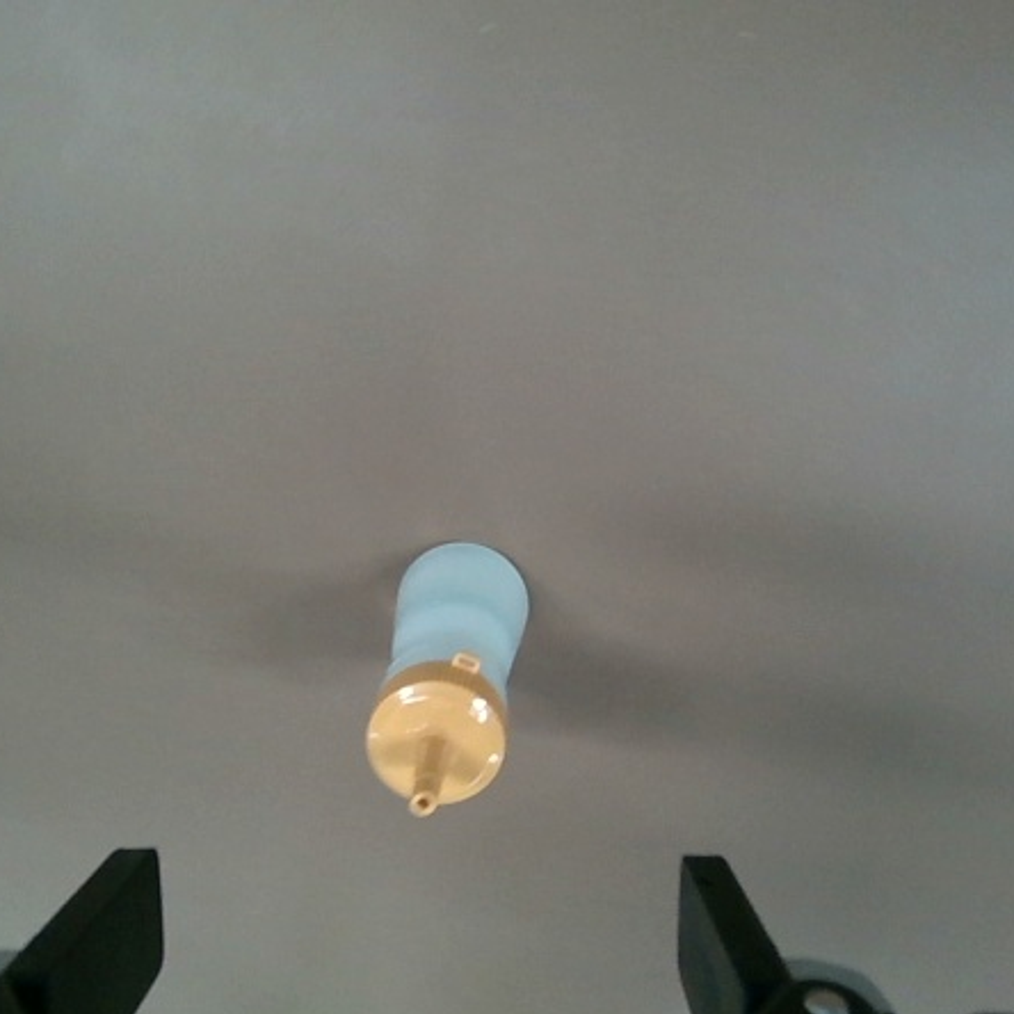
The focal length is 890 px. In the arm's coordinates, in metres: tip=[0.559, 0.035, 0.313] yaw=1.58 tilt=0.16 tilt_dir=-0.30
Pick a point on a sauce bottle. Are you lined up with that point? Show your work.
Sauce bottle: at (446, 681)
Going straight down, the gripper lands at: (487, 503)
Error right in the image ≈ -0.011 m
Error up in the image ≈ -0.039 m
Image right, in the arm's axes = (cos(yaw), sin(yaw)) = (cos(1.58), sin(1.58)) = (-0.009, 1.000)
Image up, in the arm's axes = (-sin(yaw), cos(yaw)) = (-1.000, -0.009)
Move = error right × image right + error up × image up = -0.011 × (-0.009, 1.000) + (-0.039) × (-1.000, -0.009) = (0.039, -0.011) m
New position = tip + move = (0.559, 0.035) + (0.039, -0.011) = (0.598, 0.024) m
Distance to move = √(0.039² + (-0.011)²) = 0.041 m
Lined up (within 0.02 m)? 0.041 ≥ 0.02, so no
